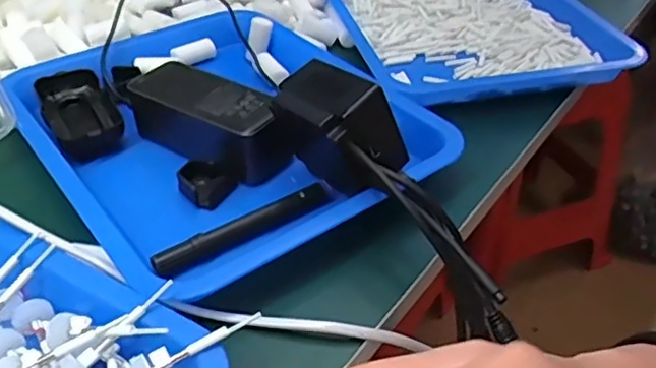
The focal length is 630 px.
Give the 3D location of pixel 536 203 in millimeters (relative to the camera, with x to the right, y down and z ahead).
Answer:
(593, 56, 1773)

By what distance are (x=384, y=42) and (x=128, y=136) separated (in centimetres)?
27.4

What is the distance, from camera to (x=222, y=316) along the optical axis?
371 millimetres

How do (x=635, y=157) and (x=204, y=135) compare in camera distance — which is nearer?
(x=204, y=135)

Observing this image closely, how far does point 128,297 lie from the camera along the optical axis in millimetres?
349

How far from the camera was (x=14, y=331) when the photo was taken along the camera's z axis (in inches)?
13.87

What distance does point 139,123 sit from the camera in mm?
518

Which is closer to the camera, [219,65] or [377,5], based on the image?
[219,65]

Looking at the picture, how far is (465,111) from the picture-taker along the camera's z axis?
2.071 feet

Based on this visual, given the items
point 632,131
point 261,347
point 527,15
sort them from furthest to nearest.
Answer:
point 632,131, point 527,15, point 261,347

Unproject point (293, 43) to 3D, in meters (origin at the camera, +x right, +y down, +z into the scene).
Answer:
(-0.033, -0.136, 0.600)

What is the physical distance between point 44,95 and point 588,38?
529mm

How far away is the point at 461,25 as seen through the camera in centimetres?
66.0

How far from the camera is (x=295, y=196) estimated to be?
43.8 centimetres

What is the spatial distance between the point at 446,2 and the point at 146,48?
0.330 metres

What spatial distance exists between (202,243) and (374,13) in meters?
0.383

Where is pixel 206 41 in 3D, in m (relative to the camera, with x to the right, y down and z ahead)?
(-0.120, -0.142, 0.618)

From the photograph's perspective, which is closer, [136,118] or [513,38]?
[136,118]

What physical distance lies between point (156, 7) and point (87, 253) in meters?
0.398

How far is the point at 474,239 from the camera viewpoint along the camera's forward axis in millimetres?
1336

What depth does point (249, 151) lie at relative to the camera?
1.481 feet

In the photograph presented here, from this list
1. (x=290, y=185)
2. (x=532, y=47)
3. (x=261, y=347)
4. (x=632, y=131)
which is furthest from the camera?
(x=632, y=131)

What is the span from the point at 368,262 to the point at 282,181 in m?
0.097
